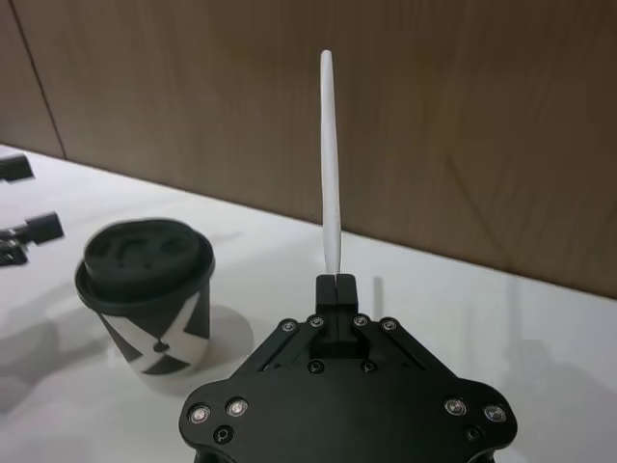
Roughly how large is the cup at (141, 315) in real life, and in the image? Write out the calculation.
True span: about 11.3 cm
Edges: (138, 373), (147, 220)
Span in pixels = sqrt((147 - 138)^2 + (373 - 220)^2) = 153 px
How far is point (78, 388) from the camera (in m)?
0.283
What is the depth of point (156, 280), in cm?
23.4
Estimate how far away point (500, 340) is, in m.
0.330
